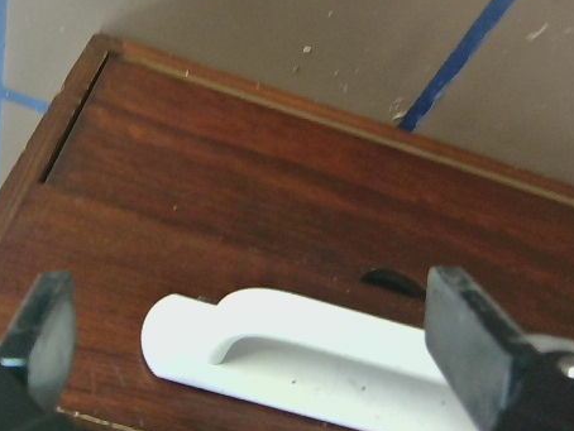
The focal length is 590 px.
Operator: I'm trying to aim at the white handle — tell me the sideways and up/down shift. Answer in a sentence.
Robot: 2.0 cm to the right and 4.2 cm down should do it.
Operator: How far is the white handle beyond where the jaws currently end, along the gripper axis? Tell me briefly.
Robot: The white handle: 2.6 cm.
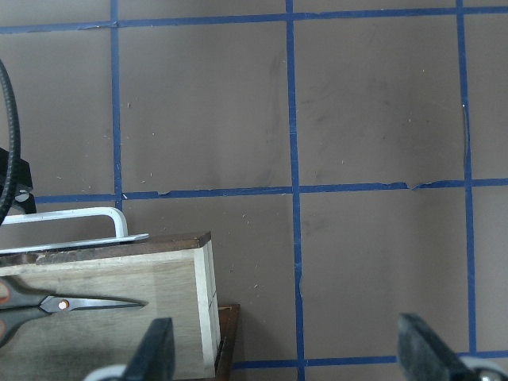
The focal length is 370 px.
Operator: How far is the scissors beyond where the jaws currently end, along the gripper axis? Tell me briefly.
Robot: The scissors: 15.7 cm.
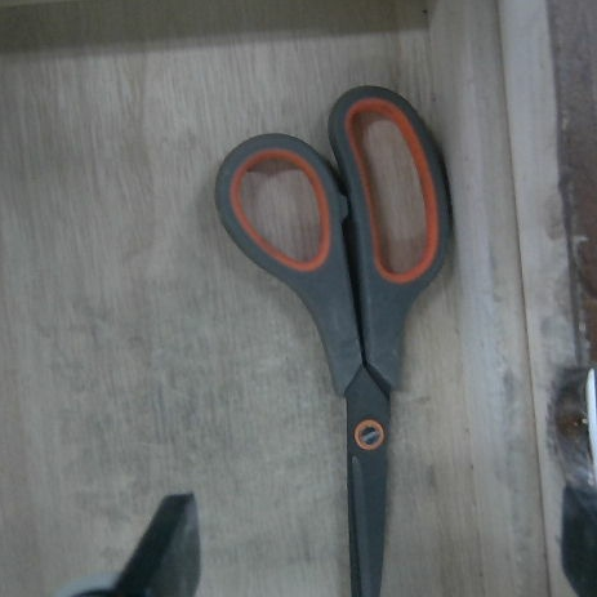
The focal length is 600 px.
Operator: How far is the scissors beyond where the jaws currently end, along the gripper axis? Tell me briefly.
Robot: The scissors: 5.2 cm.
